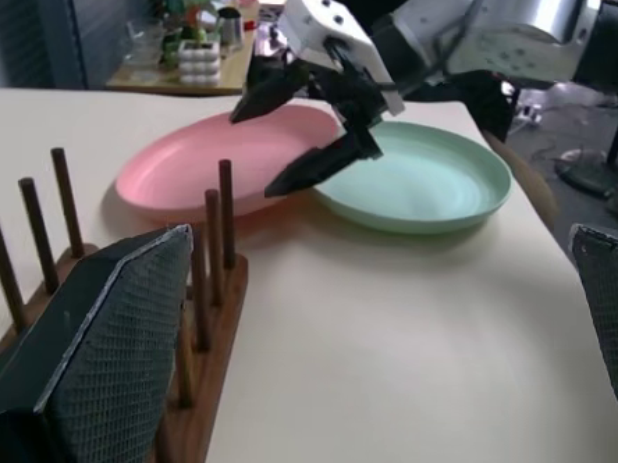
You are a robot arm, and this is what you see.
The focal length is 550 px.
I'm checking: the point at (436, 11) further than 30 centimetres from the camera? Yes
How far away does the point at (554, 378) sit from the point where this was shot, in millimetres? 314
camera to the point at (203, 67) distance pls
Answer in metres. 1.119
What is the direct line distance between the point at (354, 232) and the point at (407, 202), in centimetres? 6.9
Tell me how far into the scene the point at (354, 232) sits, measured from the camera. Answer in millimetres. 431
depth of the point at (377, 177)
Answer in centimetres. 50.9
